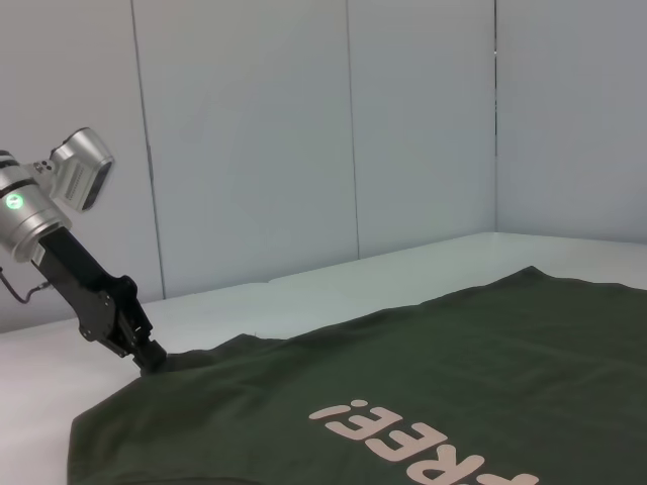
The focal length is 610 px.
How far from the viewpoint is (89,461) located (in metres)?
0.418

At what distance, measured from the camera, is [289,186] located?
1056 mm

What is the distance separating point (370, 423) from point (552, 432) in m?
0.125

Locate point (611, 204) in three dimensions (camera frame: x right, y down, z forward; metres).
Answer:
(0.519, -0.073, 1.138)

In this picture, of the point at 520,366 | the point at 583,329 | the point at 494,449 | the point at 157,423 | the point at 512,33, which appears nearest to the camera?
the point at 494,449

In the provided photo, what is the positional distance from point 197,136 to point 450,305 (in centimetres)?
46.8

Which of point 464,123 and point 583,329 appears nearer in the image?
point 583,329

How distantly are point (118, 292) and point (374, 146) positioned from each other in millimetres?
693

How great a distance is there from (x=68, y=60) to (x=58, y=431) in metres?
0.541

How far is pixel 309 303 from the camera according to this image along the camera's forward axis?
835 mm

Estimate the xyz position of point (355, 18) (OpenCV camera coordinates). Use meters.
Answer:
(0.046, -0.402, 1.096)

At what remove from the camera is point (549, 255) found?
3.476 ft

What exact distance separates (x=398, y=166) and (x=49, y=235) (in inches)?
29.79

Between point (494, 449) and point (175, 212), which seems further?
point (175, 212)

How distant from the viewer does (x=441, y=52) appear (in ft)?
4.015

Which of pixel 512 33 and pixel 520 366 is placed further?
pixel 512 33

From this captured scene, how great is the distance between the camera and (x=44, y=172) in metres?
0.610

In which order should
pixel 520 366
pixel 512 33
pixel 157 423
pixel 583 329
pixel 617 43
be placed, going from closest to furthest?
pixel 157 423, pixel 520 366, pixel 583 329, pixel 617 43, pixel 512 33

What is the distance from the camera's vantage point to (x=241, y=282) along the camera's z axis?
3.326ft

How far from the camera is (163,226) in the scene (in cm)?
92.9

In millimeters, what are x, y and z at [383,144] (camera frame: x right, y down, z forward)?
(104, -190, 1171)

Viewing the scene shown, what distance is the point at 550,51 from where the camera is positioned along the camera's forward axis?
1.201 m

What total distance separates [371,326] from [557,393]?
244 millimetres
